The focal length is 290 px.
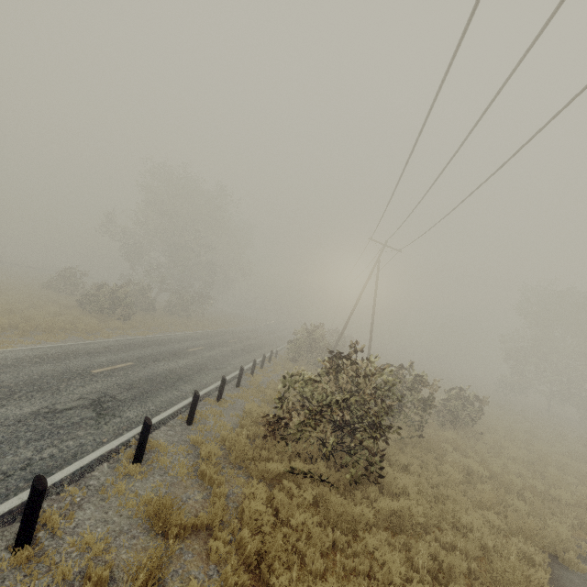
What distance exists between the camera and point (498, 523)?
7855 mm

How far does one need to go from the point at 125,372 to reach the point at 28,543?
792 centimetres

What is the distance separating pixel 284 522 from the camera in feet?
20.0

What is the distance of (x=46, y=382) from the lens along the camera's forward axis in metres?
8.95

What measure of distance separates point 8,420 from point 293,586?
7.02 m

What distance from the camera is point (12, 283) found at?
25562 millimetres

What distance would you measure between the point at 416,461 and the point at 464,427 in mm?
7739

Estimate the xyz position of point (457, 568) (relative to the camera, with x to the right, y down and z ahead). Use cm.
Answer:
(315, 528, 564)

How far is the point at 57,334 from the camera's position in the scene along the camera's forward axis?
1544 centimetres

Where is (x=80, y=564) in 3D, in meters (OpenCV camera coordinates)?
(-3.08, 3.91, 4.24)

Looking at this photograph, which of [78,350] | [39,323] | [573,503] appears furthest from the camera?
[39,323]

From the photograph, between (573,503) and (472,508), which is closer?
(472,508)

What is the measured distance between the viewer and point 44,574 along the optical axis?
13.1 ft

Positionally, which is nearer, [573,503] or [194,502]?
[194,502]

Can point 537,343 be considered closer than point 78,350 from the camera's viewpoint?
No

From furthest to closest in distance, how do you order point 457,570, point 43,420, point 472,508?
point 472,508 > point 43,420 > point 457,570

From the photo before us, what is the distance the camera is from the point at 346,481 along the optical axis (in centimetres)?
761

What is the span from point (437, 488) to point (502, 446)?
29.8 ft
